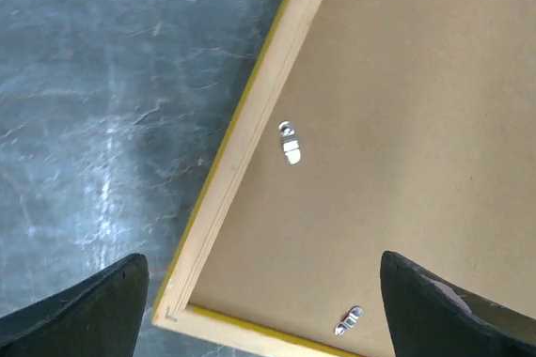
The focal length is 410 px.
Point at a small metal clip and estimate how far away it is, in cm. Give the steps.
Pixel: (354, 314)
Endpoints: (336, 335), (361, 308)
Span in the image = sqrt((361 - 336)**2 + (335 - 308)**2) = 37 px
True span ~ 2.4 cm
Depth = focal length * true span / span in the image = 410 * 2.4 / 37 = 26.6 cm
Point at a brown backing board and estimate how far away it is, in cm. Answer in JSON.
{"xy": [470, 99], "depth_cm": 24.6}
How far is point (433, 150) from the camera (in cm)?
25.0
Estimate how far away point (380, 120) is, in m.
0.242
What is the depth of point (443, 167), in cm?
25.3
